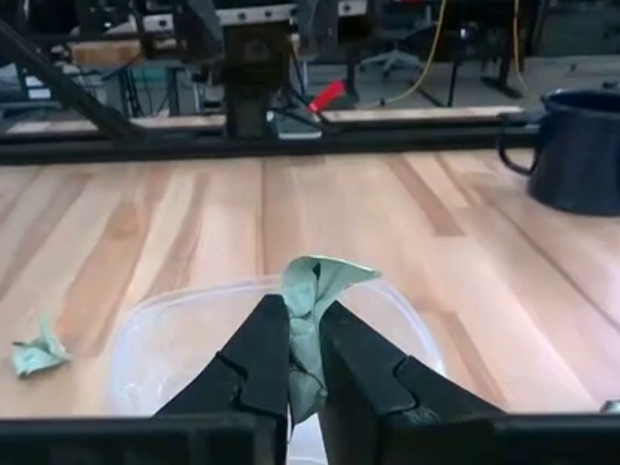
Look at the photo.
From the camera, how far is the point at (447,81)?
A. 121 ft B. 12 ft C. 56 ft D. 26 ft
B
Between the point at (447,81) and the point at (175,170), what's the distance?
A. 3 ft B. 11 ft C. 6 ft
B
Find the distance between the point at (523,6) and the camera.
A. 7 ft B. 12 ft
B
